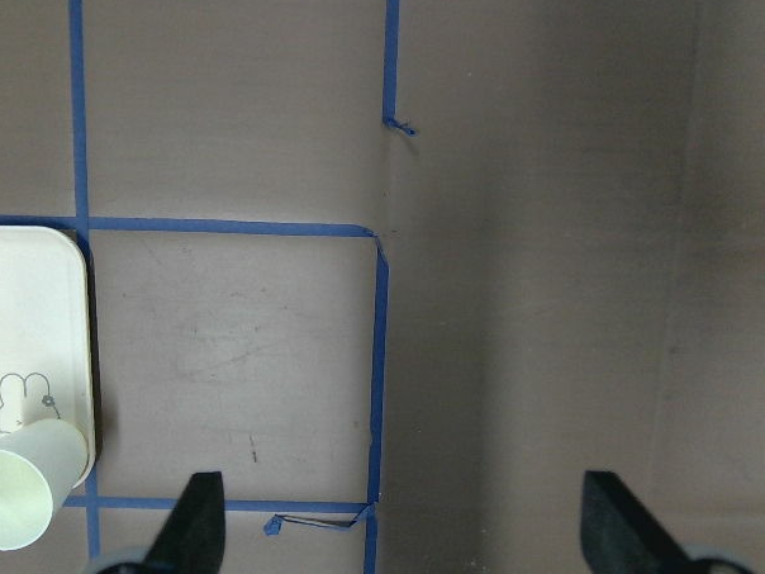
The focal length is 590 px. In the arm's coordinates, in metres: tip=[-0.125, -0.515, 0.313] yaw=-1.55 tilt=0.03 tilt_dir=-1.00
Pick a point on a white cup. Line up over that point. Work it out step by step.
White cup: pixel (14, 482)
Spot straight below the gripper: (372, 304)
Offset right in the image ≈ -0.294 m
Offset up in the image ≈ -0.135 m
Image right, in the arm's axes = (cos(yaw), sin(yaw)) = (cos(-1.55), sin(-1.55)) = (0.021, -1.000)
Image up, in the arm's axes = (-sin(yaw), cos(yaw)) = (1.000, 0.021)
Move = offset right × image right + offset up × image up = -0.294 × (0.021, -1.000) + (-0.135) × (1.000, 0.021) = (-0.141, 0.291) m
Goal = tip + move = (-0.125, -0.515) + (-0.141, 0.291) = (-0.266, -0.224) m
Length of the move = √((-0.141)² + 0.291²) = 0.323 m
Lined up already (within 0.02 m)? 0.323 ≥ 0.02, so no
